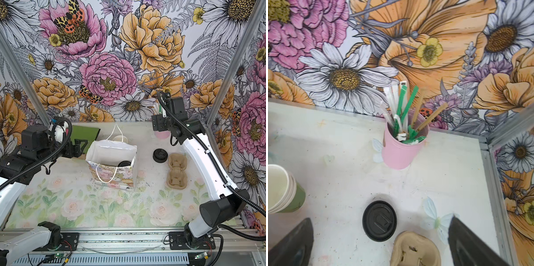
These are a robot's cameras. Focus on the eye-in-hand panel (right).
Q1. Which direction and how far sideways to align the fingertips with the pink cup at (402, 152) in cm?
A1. 5.9 cm right

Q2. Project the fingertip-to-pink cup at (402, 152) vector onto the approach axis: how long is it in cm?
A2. about 26.2 cm

